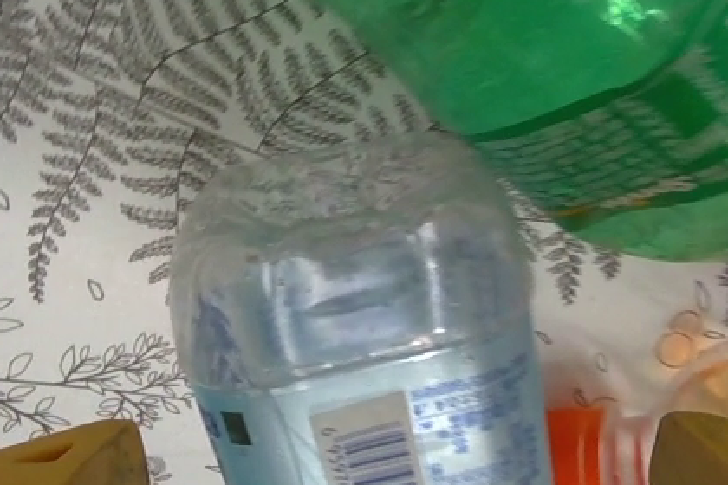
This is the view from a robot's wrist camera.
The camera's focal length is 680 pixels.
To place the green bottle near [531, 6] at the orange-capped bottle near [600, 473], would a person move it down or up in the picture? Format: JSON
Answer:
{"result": "down"}
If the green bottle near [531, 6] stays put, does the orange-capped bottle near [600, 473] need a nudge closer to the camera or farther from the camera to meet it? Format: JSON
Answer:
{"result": "closer"}
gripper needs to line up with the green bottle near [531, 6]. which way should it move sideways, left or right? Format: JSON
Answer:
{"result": "right"}
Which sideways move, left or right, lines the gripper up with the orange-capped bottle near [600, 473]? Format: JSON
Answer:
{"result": "right"}
